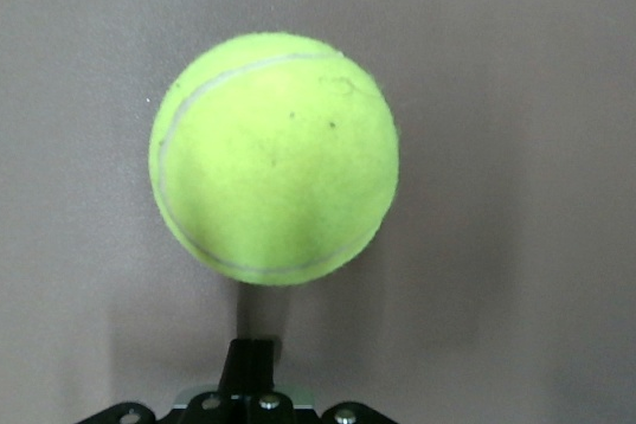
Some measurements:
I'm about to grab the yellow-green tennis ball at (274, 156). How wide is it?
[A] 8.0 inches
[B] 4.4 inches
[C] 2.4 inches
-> C
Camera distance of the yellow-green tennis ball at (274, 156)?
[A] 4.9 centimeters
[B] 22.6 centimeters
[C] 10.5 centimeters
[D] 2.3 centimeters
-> C
